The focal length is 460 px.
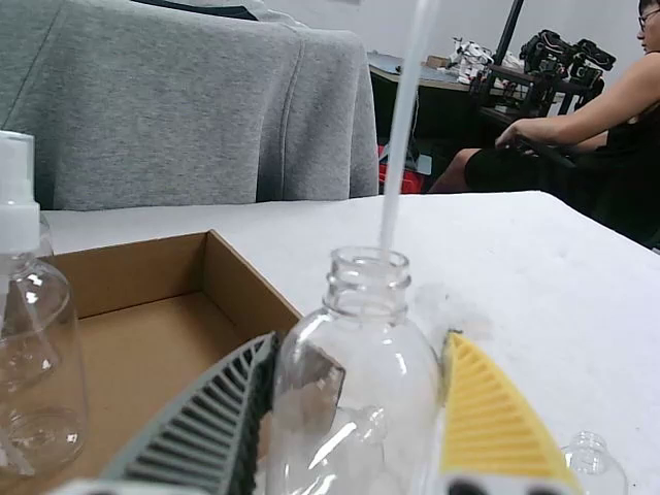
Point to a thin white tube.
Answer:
(397, 155)

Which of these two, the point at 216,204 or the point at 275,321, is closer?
the point at 275,321

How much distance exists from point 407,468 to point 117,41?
1.257 feet

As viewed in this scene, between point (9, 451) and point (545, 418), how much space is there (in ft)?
0.96

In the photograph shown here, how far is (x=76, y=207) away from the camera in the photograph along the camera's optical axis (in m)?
0.42

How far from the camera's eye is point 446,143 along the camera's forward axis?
2.19 metres

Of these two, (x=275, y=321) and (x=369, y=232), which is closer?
(x=275, y=321)

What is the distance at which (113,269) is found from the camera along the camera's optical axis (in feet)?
0.96

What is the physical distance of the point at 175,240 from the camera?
0.31 m

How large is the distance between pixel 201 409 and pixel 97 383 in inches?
8.06

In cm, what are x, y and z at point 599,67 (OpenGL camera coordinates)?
(110.6, 74.6, -192.1)

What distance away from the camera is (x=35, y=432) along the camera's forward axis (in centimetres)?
19.5

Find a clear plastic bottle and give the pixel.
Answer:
(368,284)

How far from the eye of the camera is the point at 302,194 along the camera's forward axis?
53.7cm

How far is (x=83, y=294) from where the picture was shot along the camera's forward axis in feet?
0.94

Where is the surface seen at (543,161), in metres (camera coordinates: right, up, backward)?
(0.742, 0.304, -1.629)

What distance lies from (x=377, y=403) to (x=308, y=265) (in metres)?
0.31

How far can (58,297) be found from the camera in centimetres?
17.9

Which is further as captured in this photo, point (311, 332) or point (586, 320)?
point (586, 320)
